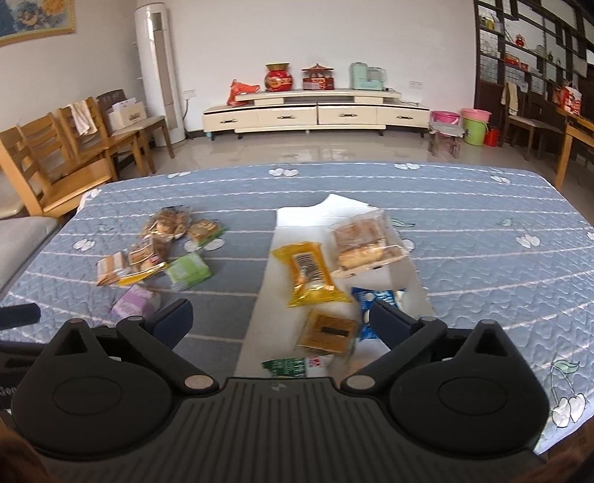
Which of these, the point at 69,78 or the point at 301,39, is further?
the point at 301,39

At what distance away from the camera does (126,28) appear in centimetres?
196.1

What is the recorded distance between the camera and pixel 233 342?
0.284 meters

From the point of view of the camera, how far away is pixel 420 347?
6.8 centimetres

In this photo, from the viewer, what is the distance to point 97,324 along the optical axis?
304 mm

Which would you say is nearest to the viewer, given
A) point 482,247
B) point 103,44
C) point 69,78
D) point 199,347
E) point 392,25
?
point 199,347

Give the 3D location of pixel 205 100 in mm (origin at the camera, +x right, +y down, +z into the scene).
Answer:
(-848, -1474, 2715)

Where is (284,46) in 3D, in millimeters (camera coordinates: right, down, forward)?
(21, -1893, 2313)

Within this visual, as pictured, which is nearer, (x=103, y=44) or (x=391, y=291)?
(x=391, y=291)

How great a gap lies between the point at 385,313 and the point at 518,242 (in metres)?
0.460

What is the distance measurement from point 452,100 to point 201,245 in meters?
3.185

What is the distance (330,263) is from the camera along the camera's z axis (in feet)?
1.195

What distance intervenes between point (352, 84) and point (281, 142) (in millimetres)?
954

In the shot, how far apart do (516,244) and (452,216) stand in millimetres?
139

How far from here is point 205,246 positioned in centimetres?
42.9

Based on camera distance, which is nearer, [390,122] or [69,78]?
[69,78]

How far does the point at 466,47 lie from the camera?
1.988 meters

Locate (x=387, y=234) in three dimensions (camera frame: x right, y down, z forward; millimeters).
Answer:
(135, -1, 337)

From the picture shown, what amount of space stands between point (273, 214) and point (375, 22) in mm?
2793

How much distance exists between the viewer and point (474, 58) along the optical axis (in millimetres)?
2031

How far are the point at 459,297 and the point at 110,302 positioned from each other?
0.480 meters

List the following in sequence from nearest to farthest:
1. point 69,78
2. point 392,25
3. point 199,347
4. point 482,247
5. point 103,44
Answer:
point 199,347, point 482,247, point 69,78, point 103,44, point 392,25

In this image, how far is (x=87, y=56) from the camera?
5.230 feet
